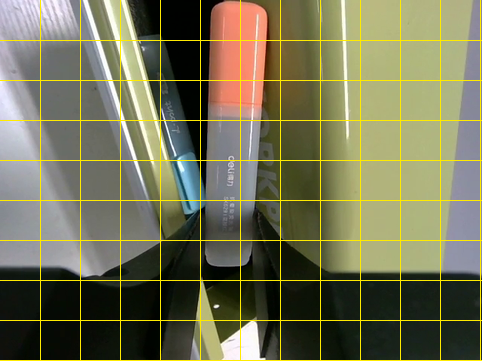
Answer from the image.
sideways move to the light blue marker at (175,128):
3.6 centimetres to the left
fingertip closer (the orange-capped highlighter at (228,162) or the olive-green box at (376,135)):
the orange-capped highlighter
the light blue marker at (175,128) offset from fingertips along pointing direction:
6.5 centimetres
